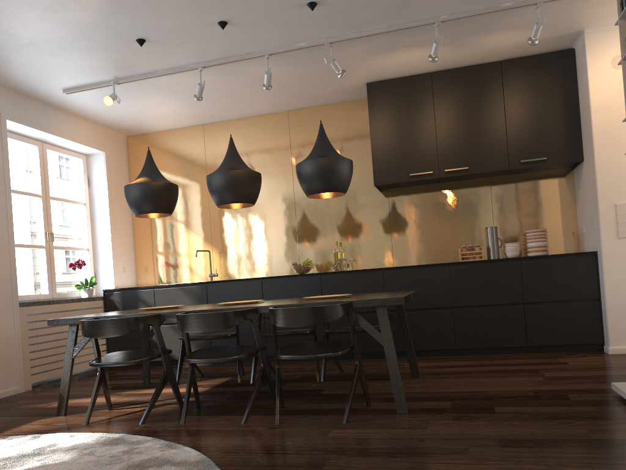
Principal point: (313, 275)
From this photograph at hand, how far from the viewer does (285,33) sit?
4.31 m

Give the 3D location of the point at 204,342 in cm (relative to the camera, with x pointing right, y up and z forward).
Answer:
(-116, -71, 576)

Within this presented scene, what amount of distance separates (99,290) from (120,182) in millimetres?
1353

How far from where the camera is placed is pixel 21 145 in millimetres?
20825

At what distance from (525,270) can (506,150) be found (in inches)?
46.4

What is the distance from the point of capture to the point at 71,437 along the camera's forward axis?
3.13 metres

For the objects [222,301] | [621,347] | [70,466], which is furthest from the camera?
[222,301]

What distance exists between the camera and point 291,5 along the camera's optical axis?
388 centimetres

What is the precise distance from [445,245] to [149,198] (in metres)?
3.17

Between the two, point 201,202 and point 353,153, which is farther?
point 201,202

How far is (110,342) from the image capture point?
6.06 m

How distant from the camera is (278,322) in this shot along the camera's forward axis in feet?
10.1

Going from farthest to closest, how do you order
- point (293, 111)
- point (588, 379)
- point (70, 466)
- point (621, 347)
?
1. point (293, 111)
2. point (621, 347)
3. point (588, 379)
4. point (70, 466)

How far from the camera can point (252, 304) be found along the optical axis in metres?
3.76

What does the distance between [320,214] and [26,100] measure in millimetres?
3151

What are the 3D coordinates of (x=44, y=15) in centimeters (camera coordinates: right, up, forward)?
(-187, 181, 376)

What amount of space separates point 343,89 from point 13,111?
3.21m

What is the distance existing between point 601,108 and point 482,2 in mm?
1466

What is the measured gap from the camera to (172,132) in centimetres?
661

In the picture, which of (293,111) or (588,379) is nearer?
(588,379)

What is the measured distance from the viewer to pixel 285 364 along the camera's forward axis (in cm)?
540

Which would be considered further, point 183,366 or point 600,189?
point 183,366

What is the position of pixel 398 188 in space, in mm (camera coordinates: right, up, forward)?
(938, 948, 5906)
